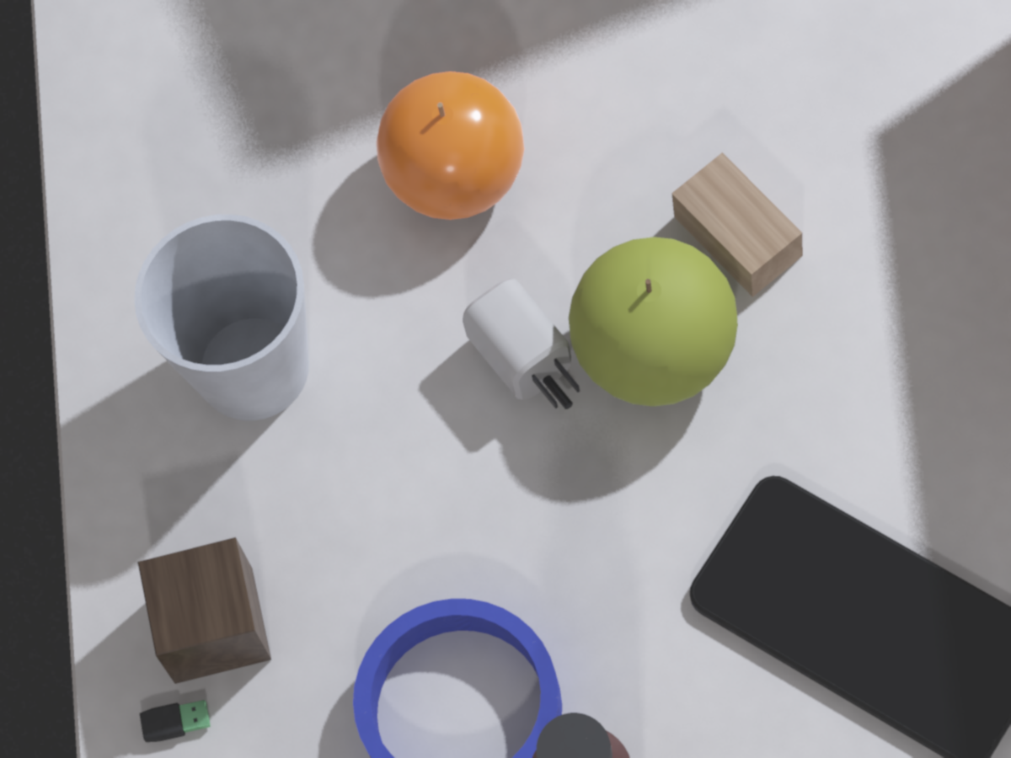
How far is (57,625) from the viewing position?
6.917 feet

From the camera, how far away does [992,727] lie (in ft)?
4.426

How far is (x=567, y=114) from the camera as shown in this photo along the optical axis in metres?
1.490

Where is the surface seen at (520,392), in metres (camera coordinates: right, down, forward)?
(0.007, 0.006, 1.420)

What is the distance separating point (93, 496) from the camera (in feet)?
4.720

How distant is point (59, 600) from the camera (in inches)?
83.26

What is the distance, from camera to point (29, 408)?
2171 mm

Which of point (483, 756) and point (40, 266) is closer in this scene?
point (483, 756)

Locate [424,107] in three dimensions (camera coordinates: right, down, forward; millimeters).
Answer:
(-38, -126, 1428)

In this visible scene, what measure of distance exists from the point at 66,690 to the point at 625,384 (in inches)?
32.11

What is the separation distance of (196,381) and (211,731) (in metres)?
0.158

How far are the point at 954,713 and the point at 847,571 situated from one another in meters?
0.080

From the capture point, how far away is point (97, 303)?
1.476 metres

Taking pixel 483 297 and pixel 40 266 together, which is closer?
pixel 483 297

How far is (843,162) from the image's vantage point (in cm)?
146.7

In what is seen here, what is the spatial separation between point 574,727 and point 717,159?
1.080 feet

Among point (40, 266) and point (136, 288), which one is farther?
point (40, 266)
